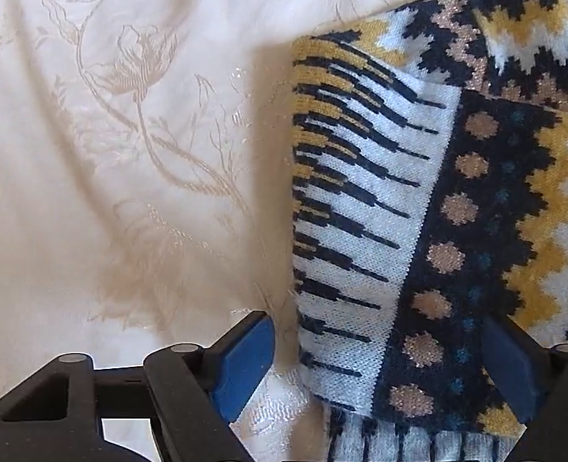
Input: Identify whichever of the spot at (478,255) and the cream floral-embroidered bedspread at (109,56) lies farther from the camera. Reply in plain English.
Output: The cream floral-embroidered bedspread at (109,56), I'd say.
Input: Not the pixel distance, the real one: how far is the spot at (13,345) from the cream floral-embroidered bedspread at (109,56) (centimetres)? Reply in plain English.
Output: That's roughly 14.1 cm.
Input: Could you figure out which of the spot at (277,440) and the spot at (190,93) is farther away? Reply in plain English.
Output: It would be the spot at (190,93).
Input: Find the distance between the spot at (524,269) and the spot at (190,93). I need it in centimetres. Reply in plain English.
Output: My estimate is 15.2 cm.
